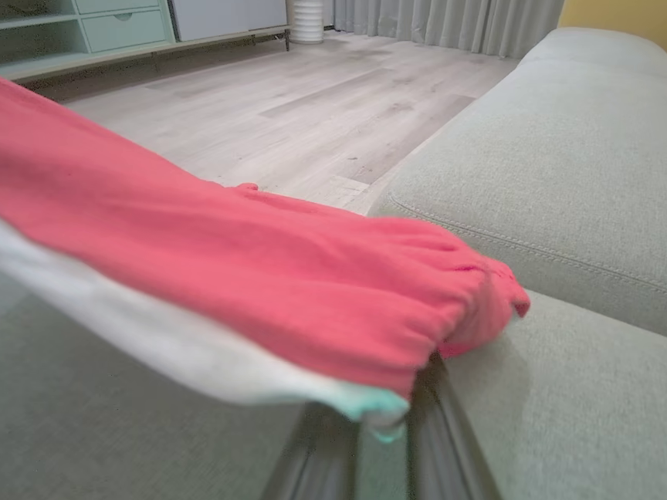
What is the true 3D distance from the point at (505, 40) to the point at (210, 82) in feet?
7.7 feet
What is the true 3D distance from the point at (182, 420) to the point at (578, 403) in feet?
0.7 feet
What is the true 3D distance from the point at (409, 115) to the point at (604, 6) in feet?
4.3 feet
